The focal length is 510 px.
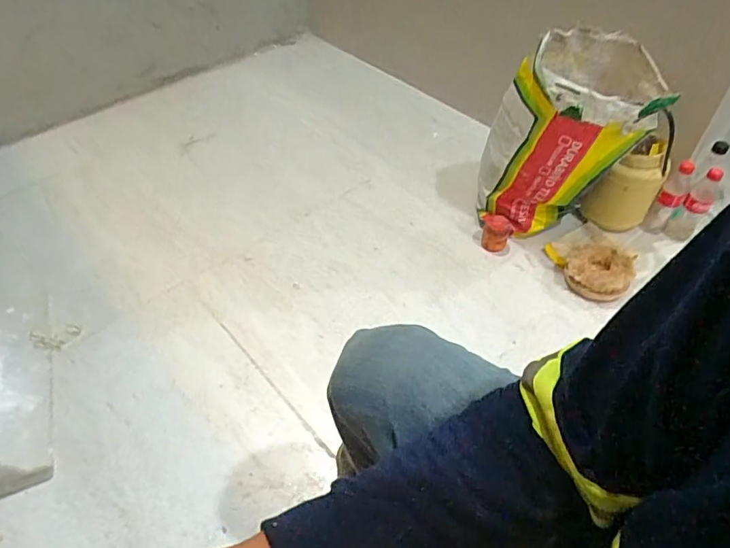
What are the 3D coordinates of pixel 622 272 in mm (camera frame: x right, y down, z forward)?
(549, -2, 1078)

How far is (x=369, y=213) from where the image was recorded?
131.3 cm

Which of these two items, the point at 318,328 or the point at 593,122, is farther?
the point at 318,328

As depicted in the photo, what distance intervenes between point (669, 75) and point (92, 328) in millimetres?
1262

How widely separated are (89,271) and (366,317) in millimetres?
654

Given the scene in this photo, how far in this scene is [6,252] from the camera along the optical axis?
121.6 centimetres

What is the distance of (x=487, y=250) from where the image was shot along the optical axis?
1.21m

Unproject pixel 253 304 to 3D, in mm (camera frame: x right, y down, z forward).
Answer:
(-245, 68, 1109)

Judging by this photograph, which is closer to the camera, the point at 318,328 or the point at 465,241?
the point at 318,328

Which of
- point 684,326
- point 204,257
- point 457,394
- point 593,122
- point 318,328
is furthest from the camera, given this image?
point 204,257

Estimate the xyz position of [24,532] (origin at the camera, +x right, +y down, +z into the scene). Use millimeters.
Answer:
(-542, 410, 804)

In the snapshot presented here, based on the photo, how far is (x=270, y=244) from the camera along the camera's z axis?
1.22 meters

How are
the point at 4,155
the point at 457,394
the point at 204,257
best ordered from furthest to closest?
the point at 4,155
the point at 204,257
the point at 457,394

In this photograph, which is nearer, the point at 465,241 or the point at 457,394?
the point at 457,394

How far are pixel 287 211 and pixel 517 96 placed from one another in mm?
640

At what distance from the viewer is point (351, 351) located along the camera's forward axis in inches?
17.67

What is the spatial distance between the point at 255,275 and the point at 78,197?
0.57 meters

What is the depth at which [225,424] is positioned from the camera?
0.92 m

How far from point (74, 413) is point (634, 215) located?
1287 mm

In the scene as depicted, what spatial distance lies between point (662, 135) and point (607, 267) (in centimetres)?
29.4

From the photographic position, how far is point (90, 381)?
3.216 feet

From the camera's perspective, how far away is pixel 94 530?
2.664 feet

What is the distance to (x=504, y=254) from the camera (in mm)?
1213
